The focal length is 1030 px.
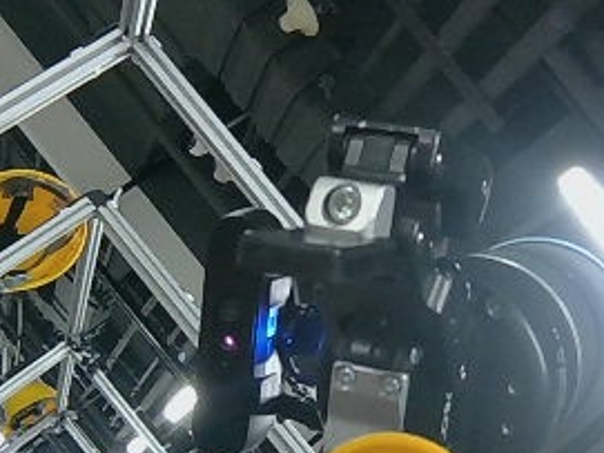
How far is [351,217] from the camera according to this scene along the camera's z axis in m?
0.226

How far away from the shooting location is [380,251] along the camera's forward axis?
0.226 metres

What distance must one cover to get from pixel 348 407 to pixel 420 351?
0.075ft

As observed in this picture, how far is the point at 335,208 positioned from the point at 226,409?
5.92 inches

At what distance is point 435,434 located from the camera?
0.892 ft

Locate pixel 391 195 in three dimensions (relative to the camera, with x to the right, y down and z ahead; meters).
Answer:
(0.020, -0.007, 0.229)

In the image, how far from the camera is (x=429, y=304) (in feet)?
0.803

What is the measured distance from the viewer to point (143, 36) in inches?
52.48

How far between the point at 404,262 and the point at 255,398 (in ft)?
0.463

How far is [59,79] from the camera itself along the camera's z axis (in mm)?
1323

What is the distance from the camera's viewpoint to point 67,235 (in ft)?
6.175

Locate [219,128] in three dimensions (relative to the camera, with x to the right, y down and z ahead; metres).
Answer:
(-0.104, -0.123, 1.322)

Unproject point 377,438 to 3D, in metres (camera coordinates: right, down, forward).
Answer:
(0.015, 0.042, 0.202)

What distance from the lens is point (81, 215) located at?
1.833m

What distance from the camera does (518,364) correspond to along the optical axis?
0.965 feet
